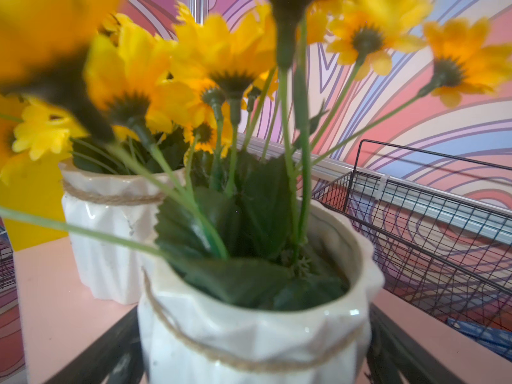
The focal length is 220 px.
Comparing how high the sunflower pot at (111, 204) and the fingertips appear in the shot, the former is higher.
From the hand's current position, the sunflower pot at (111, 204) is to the left.
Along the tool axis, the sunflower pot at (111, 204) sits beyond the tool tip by 3.7 cm.
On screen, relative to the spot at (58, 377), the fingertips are higher.
